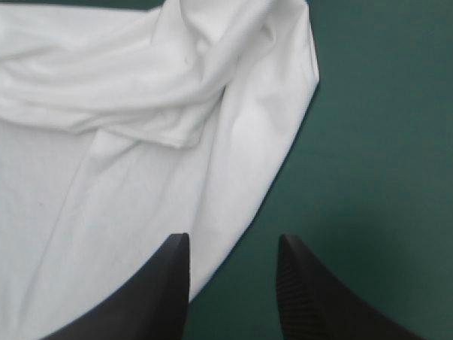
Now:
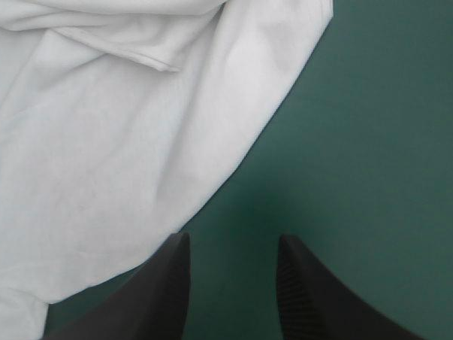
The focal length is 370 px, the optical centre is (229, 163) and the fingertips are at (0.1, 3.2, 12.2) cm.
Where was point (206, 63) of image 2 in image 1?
[215, 136]
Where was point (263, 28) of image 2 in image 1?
[259, 101]
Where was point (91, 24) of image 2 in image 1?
[127, 120]
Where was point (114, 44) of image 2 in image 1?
[144, 133]
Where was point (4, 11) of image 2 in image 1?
[67, 121]
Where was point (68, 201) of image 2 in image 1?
[121, 260]
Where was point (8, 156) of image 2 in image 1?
[77, 227]
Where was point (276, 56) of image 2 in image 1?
[274, 122]
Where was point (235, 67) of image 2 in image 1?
[239, 136]
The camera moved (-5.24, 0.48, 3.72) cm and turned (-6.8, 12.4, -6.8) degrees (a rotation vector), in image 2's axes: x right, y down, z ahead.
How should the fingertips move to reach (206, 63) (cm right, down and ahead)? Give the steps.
In image 1: (215, 136)
Lens distortion: small
Without the rotation = (215, 136) rotated by (6.8, -12.4, 6.8) degrees = (138, 83)
Disparity in x = 138 - 206 = -68 px
Pixels from centre = 138 - 229 = -91 px
Depth = (focal length × move right - pixels from centre × move ahead) / disparity = (370 × (-5.24) - (-91) × 3.72) / (-68) = (-1938.8 - (-338.52)) / (-68) = -1600.28 / (-68) = 23.5 cm
Right of the camera = (x - centre x) × depth / focal length = (206 - 229) × 23.5 / 370 = -1.5 cm
Down from the camera = (y - centre y) × depth / focal length = (63 - 163) × 23.5 / 370 = -6.4 cm
From the fingertips = (right, down, depth) - fingertips = (-1.5, -6.4, 23.5) - (0.1, 3.2, 12.2) = (-1.6, -9.6, 11.3) cm
Would closing now pinch that exact spot? no
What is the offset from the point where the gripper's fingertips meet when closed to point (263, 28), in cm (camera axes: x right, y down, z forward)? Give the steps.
In image 1: (259, 101)
Lens distortion: small
Without the rotation = (259, 101) rotated by (6.8, -12.4, 6.8) degrees = (188, 54)
Disparity in x = 188 - 263 = -75 px
Pixels from centre = 188 - 229 = -41 px
Depth = (focal length × move right - pixels from centre × move ahead) / disparity = (370 × (-5.24) - (-41) × 3.72) / (-75) = (-1938.8 - (-152.52)) / (-75) = -1786.28 / (-75) = 23.8 cm
Right of the camera = (x - centre x) × depth / focal length = (263 - 229) × 23.8 / 370 = 2.2 cm
Down from the camera = (y - centre y) × depth / focal length = (28 - 163) × 23.8 / 370 = -8.7 cm
From the fingertips = (right, down, depth) - fingertips = (2.2, -8.7, 23.8) - (0.1, 3.2, 12.2) = (2.1, -11.9, 11.6) cm
Would closing now pinch that exact spot? no
